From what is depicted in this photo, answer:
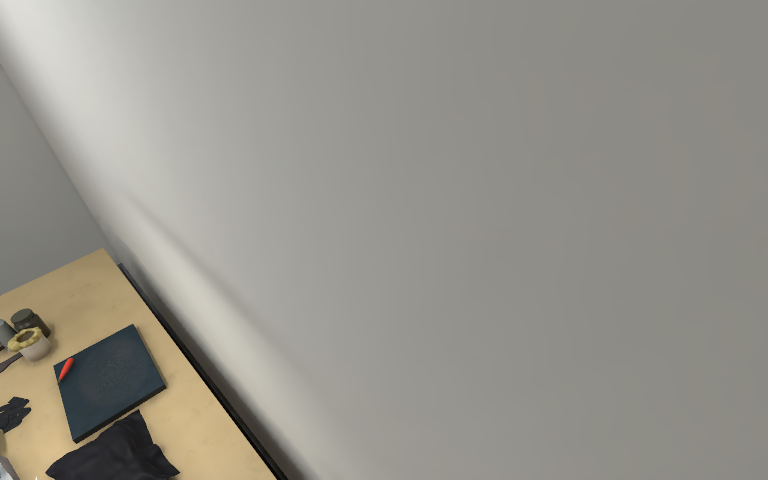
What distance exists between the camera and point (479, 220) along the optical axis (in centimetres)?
24.1

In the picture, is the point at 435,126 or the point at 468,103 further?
the point at 435,126

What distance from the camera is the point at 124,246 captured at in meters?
2.238

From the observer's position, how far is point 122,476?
1.204 metres

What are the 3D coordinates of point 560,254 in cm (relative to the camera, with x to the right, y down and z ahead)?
(8.4, 0.7, 21.1)

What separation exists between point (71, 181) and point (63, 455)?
6.829ft

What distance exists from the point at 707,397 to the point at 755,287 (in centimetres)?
6.3

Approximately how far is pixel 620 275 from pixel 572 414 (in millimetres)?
114

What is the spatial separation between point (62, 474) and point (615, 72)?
1.639 meters

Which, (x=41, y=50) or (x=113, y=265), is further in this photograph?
(x=113, y=265)

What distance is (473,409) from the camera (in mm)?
351

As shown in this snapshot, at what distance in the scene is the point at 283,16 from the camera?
28.2 cm

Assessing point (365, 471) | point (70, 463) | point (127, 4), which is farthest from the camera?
point (70, 463)

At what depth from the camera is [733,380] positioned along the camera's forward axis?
0.583 feet

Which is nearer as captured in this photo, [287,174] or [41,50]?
[287,174]

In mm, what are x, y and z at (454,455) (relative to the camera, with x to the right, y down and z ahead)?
(68, 207, 425)

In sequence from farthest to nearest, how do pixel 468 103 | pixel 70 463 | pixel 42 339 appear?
pixel 42 339, pixel 70 463, pixel 468 103

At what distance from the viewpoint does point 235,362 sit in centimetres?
127.1

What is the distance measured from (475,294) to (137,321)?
182.8 centimetres

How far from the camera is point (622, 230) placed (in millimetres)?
181

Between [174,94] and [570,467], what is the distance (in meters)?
0.534

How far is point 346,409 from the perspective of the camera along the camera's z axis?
63.2 centimetres

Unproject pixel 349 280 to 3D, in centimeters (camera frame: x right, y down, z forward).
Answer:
(-3.2, 3.7, 40.6)
